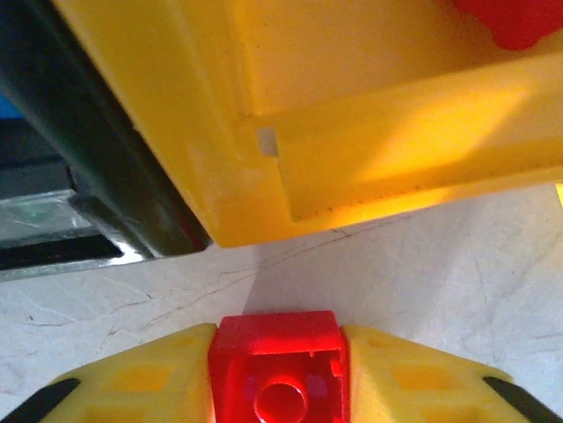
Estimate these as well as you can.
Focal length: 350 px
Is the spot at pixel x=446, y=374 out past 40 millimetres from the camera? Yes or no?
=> Yes.
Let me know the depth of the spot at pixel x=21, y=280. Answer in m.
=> About 0.102 metres.
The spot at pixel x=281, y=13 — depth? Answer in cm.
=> About 8.5 centimetres.
